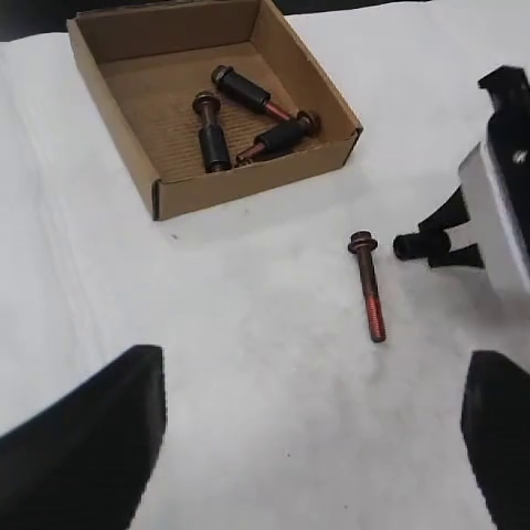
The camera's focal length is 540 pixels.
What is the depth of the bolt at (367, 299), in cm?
36.2
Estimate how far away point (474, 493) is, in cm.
29.9
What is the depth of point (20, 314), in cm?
29.4
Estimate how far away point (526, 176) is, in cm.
21.2
